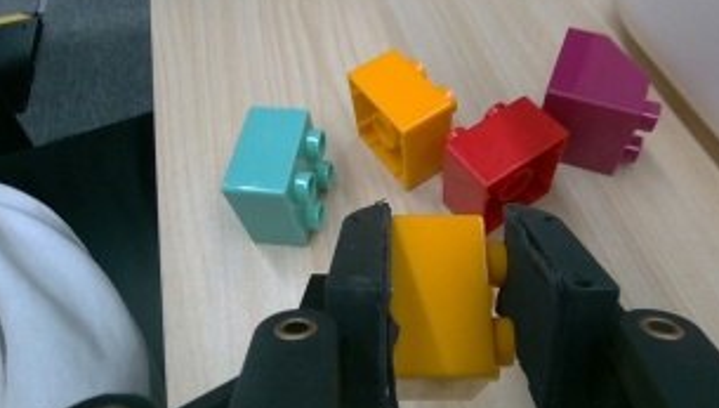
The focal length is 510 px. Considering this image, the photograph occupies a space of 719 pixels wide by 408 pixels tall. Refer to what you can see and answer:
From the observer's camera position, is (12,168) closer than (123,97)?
Yes

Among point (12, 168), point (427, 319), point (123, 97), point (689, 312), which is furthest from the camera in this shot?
point (123, 97)

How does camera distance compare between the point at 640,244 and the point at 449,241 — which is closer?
the point at 449,241

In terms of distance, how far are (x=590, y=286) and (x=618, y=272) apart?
92 millimetres

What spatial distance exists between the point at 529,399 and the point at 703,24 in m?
0.126

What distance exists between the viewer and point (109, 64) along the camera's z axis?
1196 millimetres

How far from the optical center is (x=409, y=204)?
0.173 meters

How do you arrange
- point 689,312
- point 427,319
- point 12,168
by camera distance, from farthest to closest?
point 12,168 > point 689,312 > point 427,319

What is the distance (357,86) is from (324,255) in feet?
0.180

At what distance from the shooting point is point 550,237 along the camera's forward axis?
8.6cm

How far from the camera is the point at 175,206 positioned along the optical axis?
7.25 inches

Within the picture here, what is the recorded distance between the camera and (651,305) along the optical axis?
144 millimetres

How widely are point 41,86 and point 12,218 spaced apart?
3.697 feet

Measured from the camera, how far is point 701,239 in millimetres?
152

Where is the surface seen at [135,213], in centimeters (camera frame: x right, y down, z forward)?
(-11.3, 0.5, 27.0)

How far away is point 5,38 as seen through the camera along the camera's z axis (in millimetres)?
1255

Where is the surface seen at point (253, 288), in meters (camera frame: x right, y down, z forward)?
(-0.033, 0.027, 0.163)

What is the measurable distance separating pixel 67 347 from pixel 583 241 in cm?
17.7

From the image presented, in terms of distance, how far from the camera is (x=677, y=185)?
163 mm

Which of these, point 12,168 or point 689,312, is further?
point 12,168

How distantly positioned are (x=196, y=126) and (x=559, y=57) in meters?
0.134

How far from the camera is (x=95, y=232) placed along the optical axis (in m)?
0.264

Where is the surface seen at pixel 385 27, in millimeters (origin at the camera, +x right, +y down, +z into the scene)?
(12, -76, 222)
